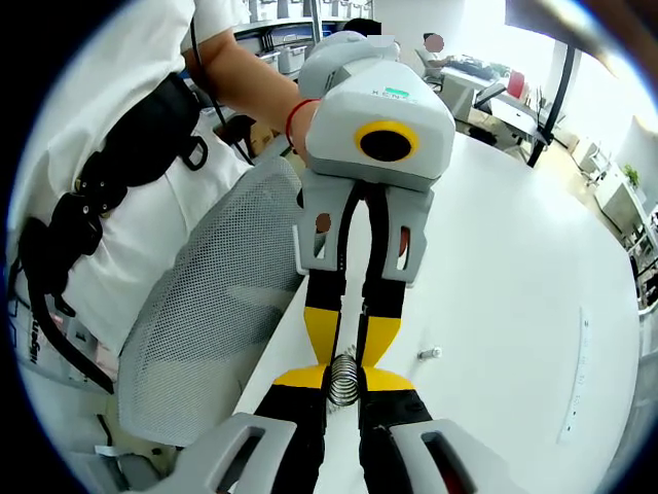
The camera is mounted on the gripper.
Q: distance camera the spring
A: 0.096 m from the camera.
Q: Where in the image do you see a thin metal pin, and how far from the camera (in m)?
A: (x=430, y=353), 0.217 m
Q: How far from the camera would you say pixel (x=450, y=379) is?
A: The depth is 0.236 m.
